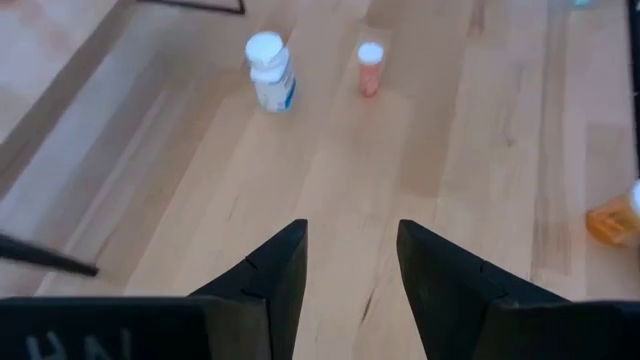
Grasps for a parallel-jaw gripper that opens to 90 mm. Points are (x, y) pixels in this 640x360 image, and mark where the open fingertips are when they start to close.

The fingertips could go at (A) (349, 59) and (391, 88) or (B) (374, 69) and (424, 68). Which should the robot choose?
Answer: A

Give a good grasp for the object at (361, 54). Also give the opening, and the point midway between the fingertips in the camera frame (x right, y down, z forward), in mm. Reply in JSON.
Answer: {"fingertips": [[349, 72], [389, 73]], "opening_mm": 47, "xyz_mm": [54, -128, 377]}

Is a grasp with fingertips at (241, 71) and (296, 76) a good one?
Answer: Yes

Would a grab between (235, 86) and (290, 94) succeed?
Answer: No

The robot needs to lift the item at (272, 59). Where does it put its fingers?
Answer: [[245, 66], [296, 72]]

